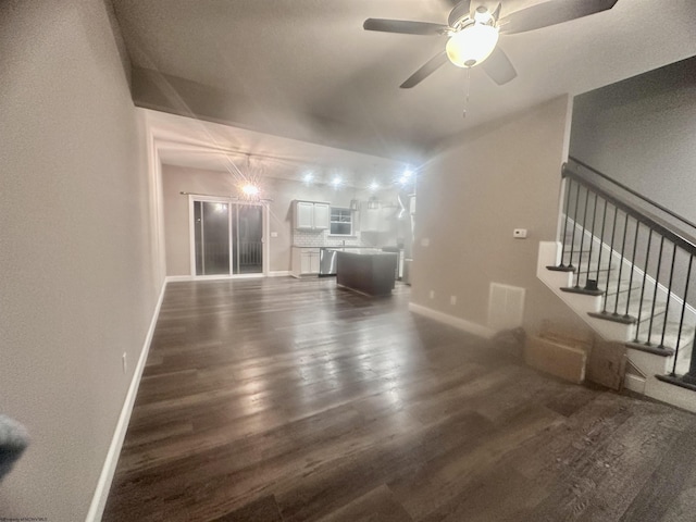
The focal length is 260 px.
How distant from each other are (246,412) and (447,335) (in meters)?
2.37

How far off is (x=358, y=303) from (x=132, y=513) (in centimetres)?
363

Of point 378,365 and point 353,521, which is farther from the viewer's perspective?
point 378,365

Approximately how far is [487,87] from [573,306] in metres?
2.19

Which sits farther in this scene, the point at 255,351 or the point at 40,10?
the point at 255,351

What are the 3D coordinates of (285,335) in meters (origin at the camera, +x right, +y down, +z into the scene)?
(-0.73, 0.87, 3.04)

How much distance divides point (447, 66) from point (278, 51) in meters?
1.37

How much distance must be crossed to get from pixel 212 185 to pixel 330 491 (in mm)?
6918

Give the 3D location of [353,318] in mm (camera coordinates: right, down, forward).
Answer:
(86, 821, 3742)

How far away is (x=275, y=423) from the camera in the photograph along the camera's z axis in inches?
64.4

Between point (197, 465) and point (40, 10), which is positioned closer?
point (40, 10)

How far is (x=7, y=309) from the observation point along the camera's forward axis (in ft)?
1.99

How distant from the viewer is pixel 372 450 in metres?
1.44

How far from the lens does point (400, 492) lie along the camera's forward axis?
1.21 meters

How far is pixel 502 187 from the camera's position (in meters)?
2.97

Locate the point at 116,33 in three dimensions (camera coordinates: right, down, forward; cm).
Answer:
(-155, -153, 175)

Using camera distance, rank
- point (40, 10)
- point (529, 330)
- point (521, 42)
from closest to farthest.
point (40, 10)
point (521, 42)
point (529, 330)

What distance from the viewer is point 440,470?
1.33 meters

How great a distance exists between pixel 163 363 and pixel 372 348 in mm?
1947

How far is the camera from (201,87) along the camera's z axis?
8.23 feet

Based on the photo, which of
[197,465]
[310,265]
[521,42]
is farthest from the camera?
[310,265]

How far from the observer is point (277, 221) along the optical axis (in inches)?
291

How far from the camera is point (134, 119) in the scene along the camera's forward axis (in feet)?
7.45
